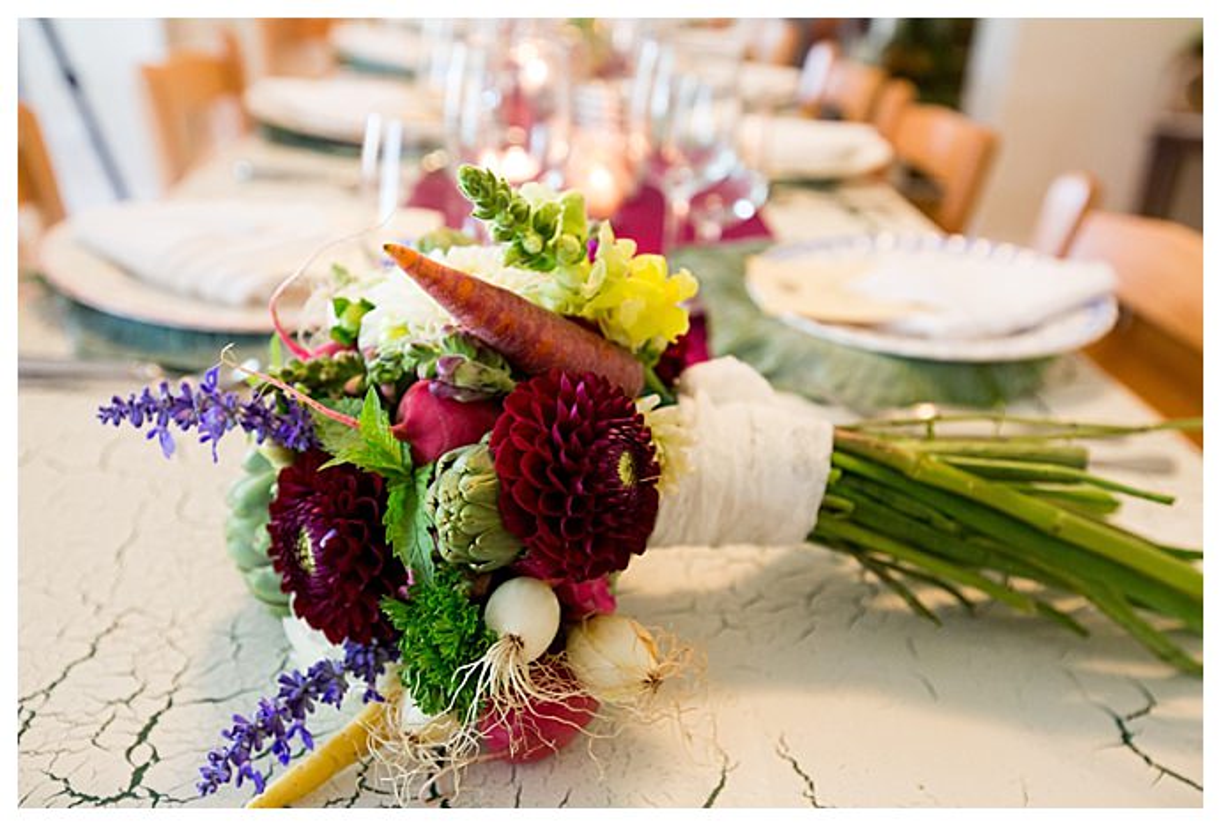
The distance between the camera and the white napkin @ [225, 243] comes out to 102.7 cm.
In this image, the depth of the spot at [549, 236] is roughly 67.1 cm.
The z-distance from the camera to the floral bouquet @ [577, 476] is 63.9 cm.
The white plate @ [153, 298] is at a depth of 97.6 cm.
Taking depth into account, the white napkin @ [225, 243] and the white plate @ [153, 298] are 7.1 cm apart.
The Euclidean distance from the spot at [29, 527] to the floral bouquet @ [577, 476] measures 32.2 cm.
